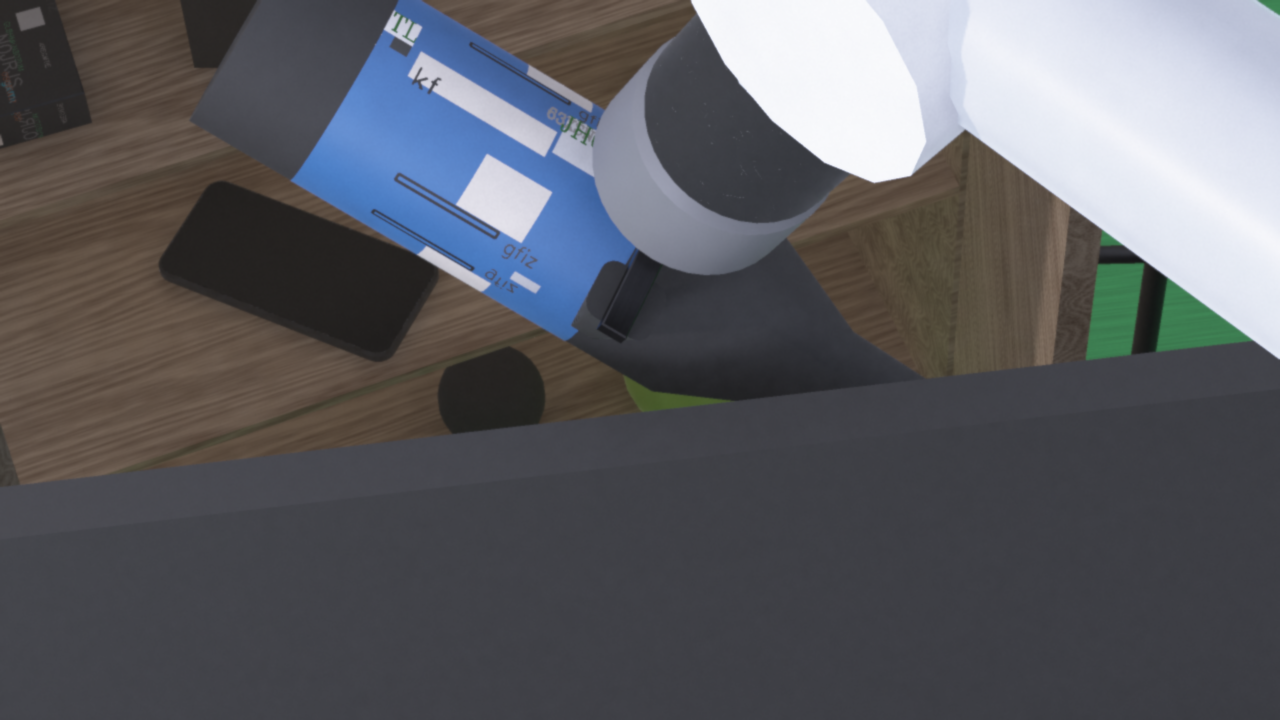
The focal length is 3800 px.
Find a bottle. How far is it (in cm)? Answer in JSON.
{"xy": [507, 192], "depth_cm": 128.0}
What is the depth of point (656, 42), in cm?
221.8
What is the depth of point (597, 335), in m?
1.28
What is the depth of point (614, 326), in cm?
123.5
